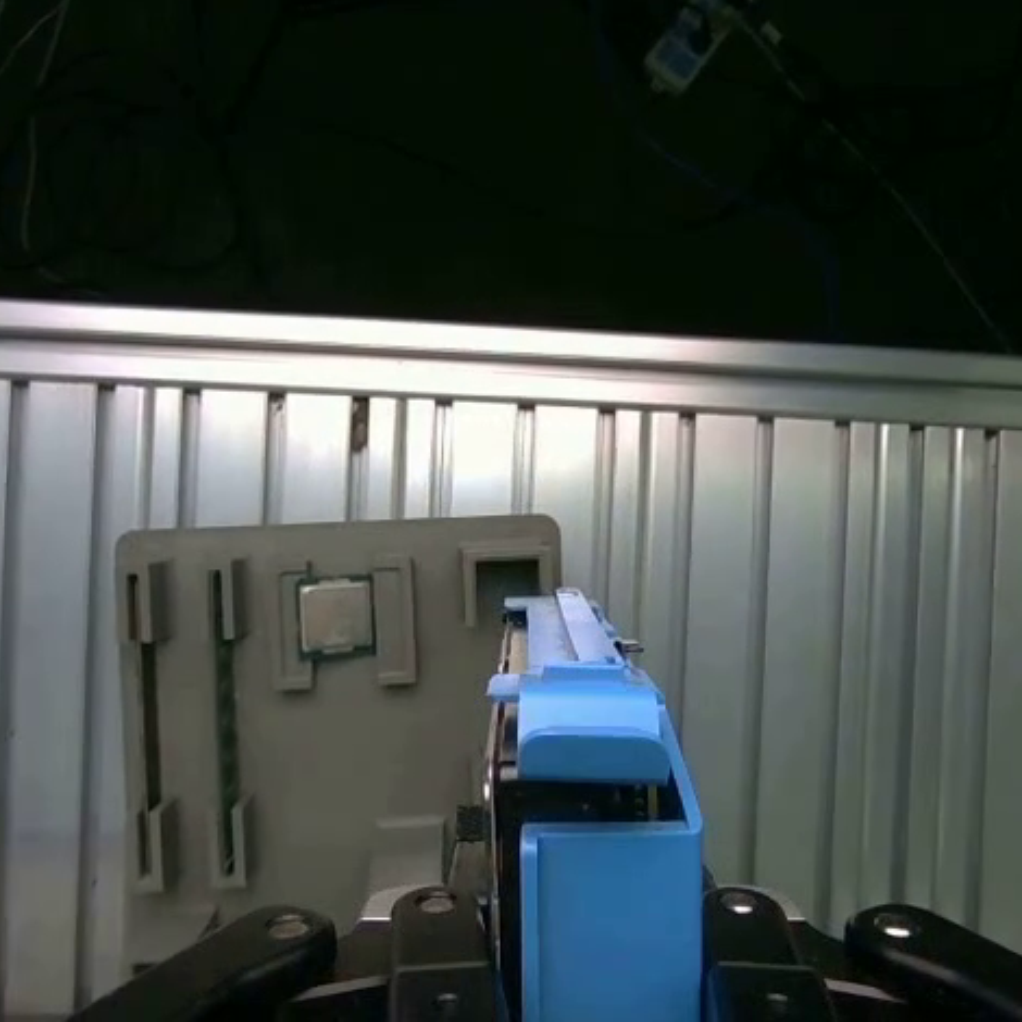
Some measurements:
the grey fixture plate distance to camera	40.2 centimeters.
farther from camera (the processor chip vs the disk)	The processor chip.
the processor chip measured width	3.3 centimeters.
